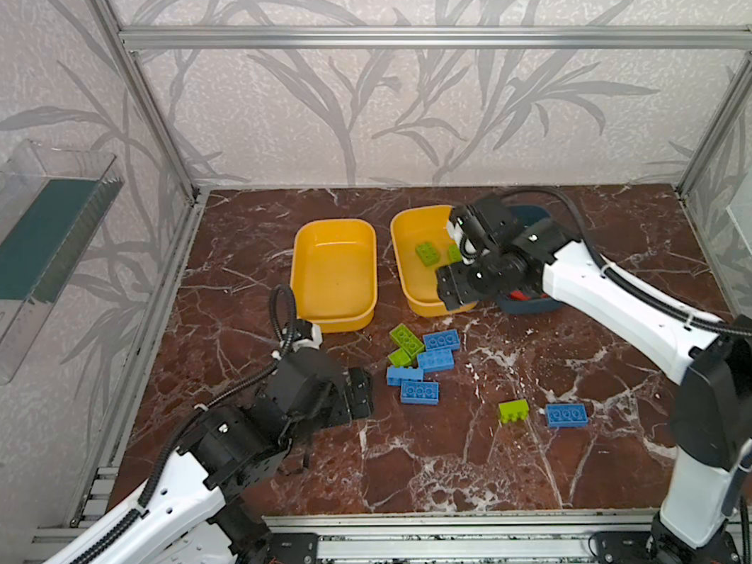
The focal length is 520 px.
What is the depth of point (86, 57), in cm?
90.1
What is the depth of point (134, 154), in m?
1.06
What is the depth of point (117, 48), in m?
0.95
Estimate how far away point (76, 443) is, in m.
0.87
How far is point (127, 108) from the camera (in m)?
1.03
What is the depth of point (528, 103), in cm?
110.9
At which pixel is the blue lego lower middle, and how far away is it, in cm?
(412, 392), 90.1 cm
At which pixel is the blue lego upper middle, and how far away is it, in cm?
(433, 358), 93.9 cm
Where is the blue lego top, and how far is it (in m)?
(437, 341), 0.955 m
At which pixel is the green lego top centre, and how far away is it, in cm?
(408, 344), 95.3 cm
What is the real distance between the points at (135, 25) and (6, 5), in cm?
24.1
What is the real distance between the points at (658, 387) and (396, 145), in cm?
71.9
